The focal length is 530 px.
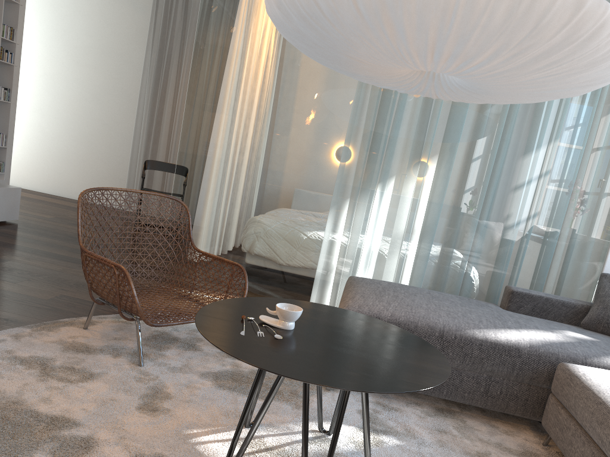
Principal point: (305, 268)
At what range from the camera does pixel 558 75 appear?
6.04 feet

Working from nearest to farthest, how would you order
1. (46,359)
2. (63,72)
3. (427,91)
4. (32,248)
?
1. (46,359)
2. (427,91)
3. (32,248)
4. (63,72)

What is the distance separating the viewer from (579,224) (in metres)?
3.31

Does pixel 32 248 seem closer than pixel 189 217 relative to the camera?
No

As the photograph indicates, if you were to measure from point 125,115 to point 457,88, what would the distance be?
5691 millimetres

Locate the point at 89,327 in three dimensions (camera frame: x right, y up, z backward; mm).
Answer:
(-1098, -303, -2678)

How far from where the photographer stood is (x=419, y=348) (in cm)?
182

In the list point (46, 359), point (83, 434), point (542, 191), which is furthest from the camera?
point (542, 191)

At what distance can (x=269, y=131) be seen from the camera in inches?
137

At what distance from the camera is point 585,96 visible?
3.19m

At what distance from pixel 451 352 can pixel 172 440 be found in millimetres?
1269

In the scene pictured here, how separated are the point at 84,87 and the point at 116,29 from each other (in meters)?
0.86

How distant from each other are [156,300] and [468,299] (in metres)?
1.78

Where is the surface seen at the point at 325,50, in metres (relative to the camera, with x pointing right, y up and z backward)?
(0.08, 0.87, -2.10)

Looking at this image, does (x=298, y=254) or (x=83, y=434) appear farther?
(x=298, y=254)

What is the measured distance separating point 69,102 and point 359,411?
21.1 feet

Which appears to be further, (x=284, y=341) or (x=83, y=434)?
(x=83, y=434)

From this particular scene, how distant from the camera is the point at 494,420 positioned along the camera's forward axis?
8.26 ft

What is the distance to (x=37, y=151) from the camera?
23.6ft

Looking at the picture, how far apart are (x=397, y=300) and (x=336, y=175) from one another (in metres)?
1.12

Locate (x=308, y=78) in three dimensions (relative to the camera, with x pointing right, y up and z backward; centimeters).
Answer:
(2, 122, -339)

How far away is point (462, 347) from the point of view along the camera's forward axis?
7.78ft

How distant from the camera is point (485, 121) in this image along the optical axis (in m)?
3.29
